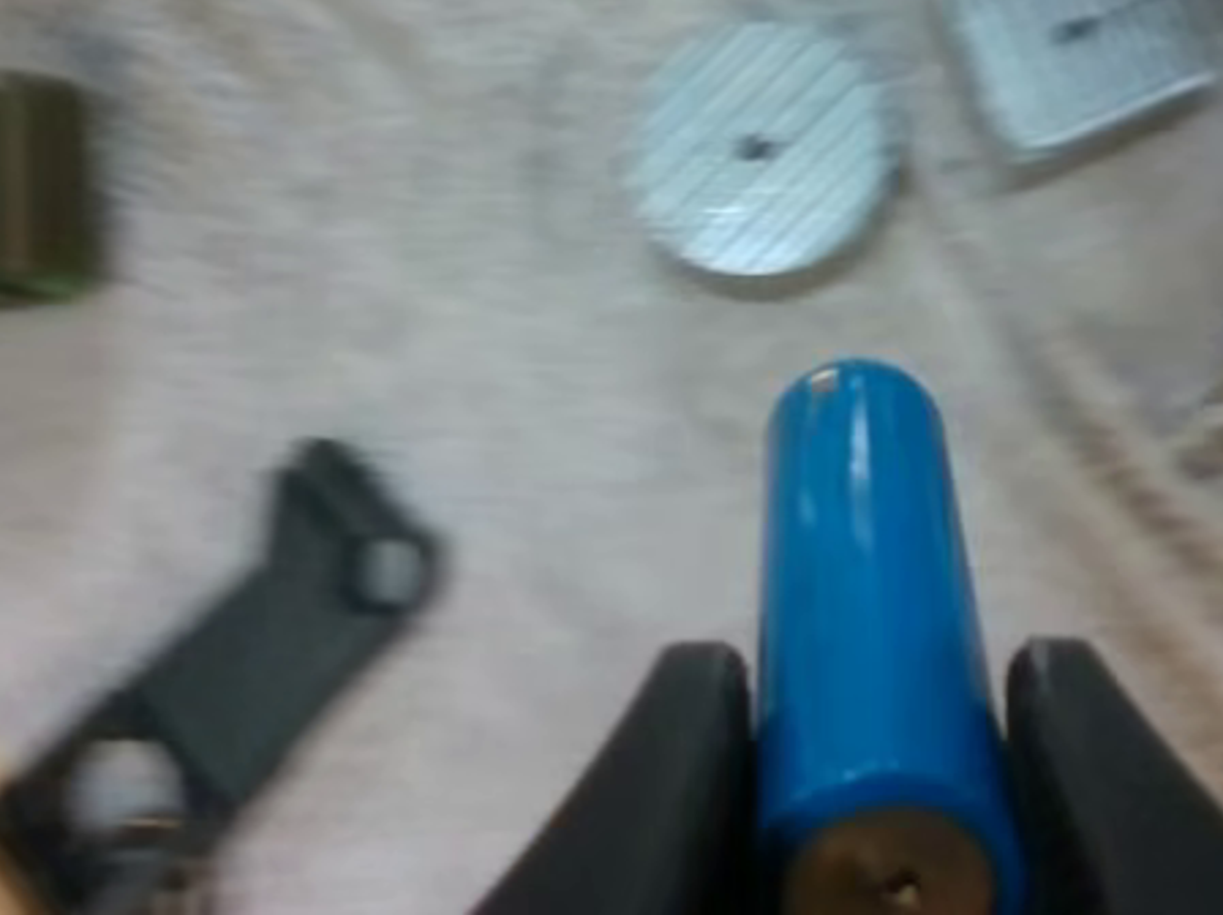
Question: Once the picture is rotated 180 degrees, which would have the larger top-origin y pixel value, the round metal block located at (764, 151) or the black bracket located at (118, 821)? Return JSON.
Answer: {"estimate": "the round metal block"}

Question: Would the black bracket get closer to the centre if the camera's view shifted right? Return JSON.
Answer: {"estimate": "no"}

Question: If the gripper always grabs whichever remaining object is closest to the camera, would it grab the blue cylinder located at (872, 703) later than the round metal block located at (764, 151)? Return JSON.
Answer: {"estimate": "no"}

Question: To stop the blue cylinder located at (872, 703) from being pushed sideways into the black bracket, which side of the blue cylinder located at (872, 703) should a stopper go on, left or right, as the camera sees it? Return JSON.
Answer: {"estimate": "left"}

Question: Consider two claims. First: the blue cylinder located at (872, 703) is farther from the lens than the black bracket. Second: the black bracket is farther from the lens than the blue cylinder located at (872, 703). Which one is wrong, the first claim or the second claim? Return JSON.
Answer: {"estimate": "the first claim"}

